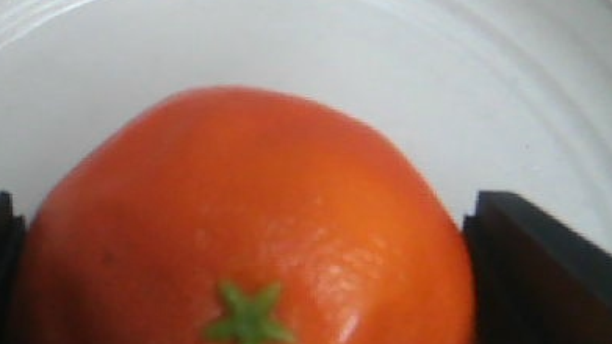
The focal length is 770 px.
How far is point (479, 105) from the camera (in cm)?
17.0
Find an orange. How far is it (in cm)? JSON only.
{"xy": [244, 297], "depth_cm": 8.5}
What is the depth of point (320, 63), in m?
0.171
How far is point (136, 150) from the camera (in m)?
0.103
